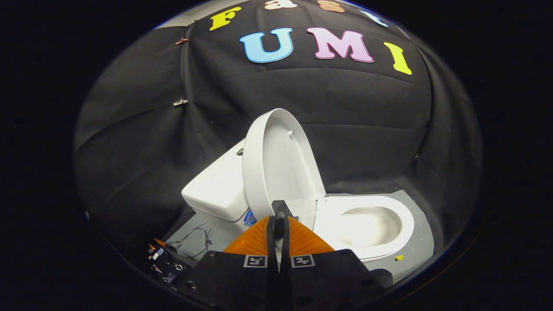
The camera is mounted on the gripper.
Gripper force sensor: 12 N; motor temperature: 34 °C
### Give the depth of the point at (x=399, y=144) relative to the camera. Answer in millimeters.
696

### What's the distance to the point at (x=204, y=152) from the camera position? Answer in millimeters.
1037

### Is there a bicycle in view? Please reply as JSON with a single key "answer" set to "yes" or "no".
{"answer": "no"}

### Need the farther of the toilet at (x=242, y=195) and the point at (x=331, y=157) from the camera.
point at (x=331, y=157)

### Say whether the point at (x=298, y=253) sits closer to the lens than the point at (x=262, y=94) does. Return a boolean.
True

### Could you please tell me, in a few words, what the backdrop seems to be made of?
Dark fabric

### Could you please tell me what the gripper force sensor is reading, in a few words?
12 N

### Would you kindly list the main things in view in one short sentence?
There is a white toilet with its lid up, colourful letters, a black backdrop and a gripper with orange fingers.

